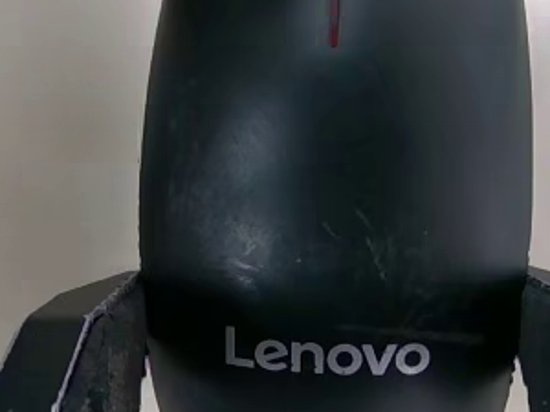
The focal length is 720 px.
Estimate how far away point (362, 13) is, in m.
0.097
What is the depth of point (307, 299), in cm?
9.1
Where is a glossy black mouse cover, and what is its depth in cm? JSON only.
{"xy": [336, 204], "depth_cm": 9.3}
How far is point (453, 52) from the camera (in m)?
0.099
